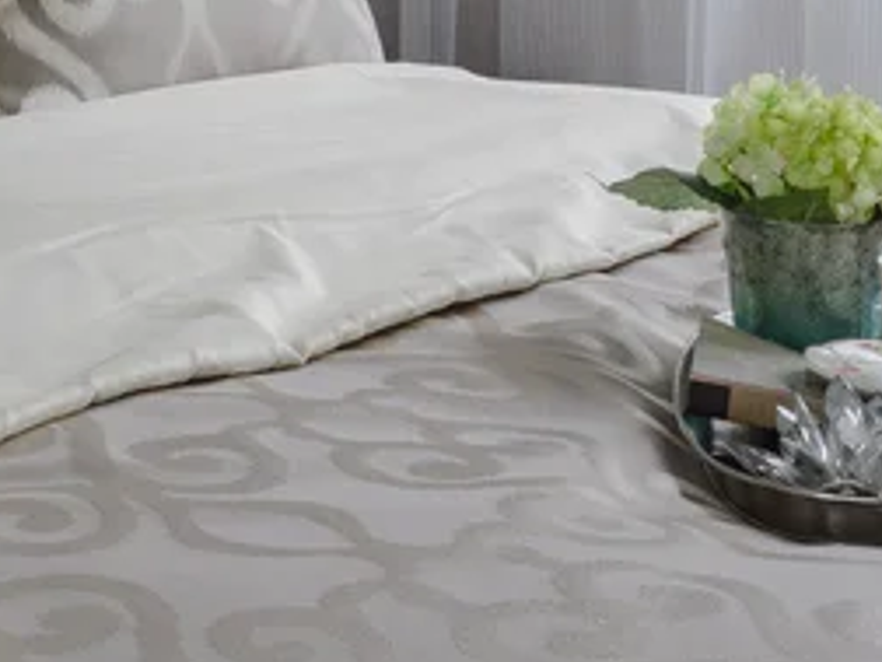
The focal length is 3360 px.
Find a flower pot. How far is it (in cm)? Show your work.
Position in the image: (806, 278)
Opposite edges: (726, 267), (880, 288)
Size in the image = sqrt((880 - 726)^2 + (288 - 267)^2) = 155 px
True size ≈ 8.4 cm
Distance = focal length * true size / size in the image = 3360 * 8.4 / 155 = 182.1 cm
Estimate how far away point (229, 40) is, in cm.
237.3
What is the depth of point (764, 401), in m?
1.69
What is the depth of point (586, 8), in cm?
373.0
